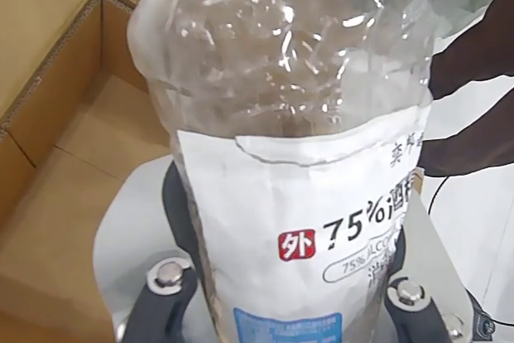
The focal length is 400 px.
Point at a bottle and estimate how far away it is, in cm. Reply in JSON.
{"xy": [282, 56], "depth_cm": 6.4}
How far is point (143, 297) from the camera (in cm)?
8.6
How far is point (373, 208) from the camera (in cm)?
8.3
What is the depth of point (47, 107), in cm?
34.6
